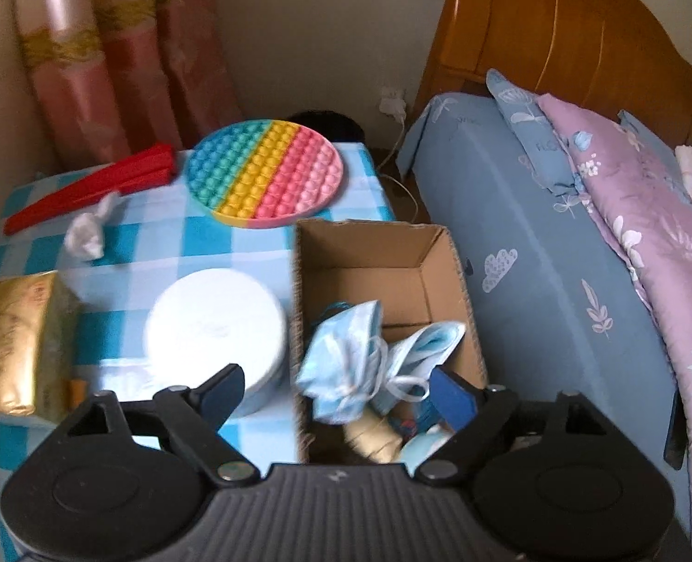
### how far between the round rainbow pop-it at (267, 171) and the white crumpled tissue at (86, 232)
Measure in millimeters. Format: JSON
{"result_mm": 226}

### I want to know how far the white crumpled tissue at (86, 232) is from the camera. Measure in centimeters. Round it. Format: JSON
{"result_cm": 29}

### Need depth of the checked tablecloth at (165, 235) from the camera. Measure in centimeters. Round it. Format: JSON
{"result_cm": 34}

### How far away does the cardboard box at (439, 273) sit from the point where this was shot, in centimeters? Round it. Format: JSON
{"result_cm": 31}

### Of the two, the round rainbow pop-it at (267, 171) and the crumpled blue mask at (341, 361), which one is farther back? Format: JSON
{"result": "round rainbow pop-it"}

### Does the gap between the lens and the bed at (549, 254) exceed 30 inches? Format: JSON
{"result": false}

